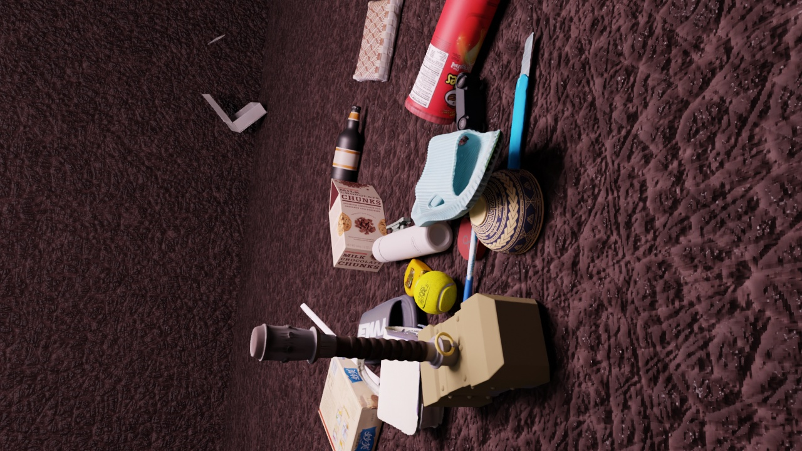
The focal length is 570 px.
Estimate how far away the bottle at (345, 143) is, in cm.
137.2
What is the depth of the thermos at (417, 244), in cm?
100.1
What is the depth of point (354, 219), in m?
1.163
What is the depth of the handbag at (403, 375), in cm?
91.6
